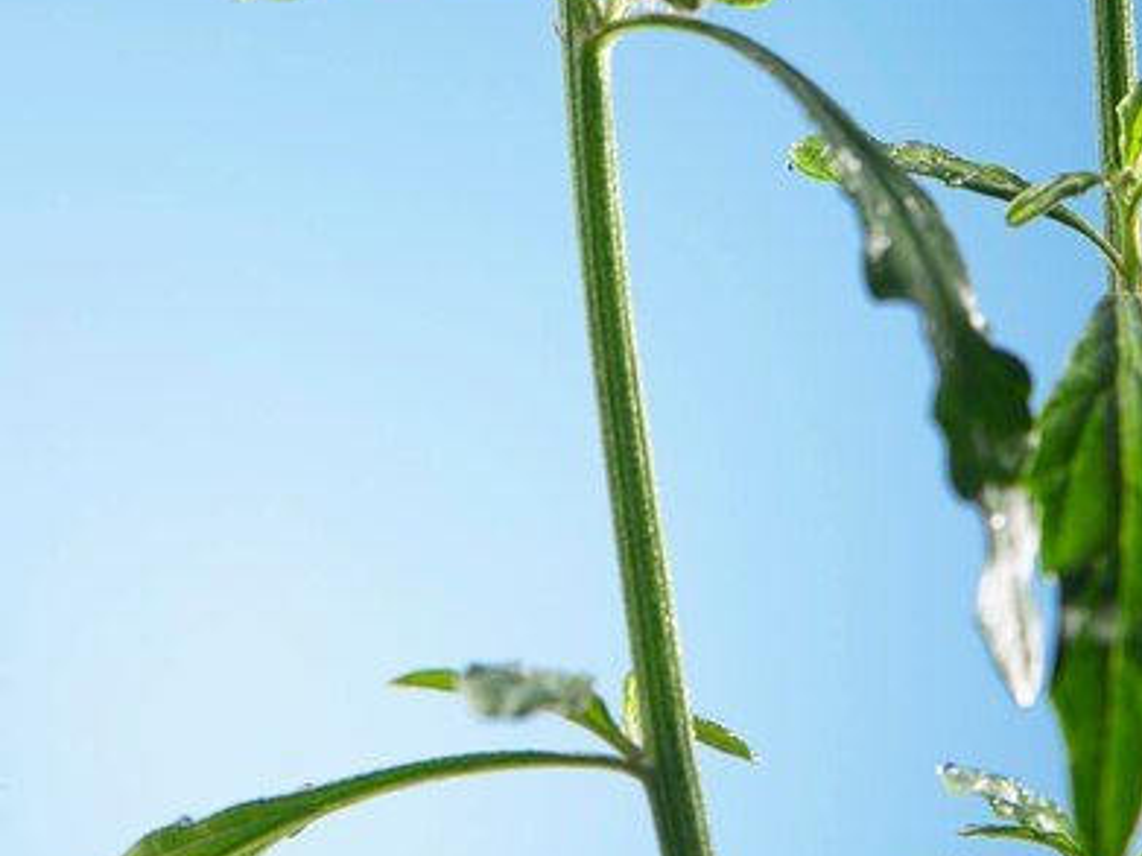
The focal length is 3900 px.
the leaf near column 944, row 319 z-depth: 36.1 centimeters
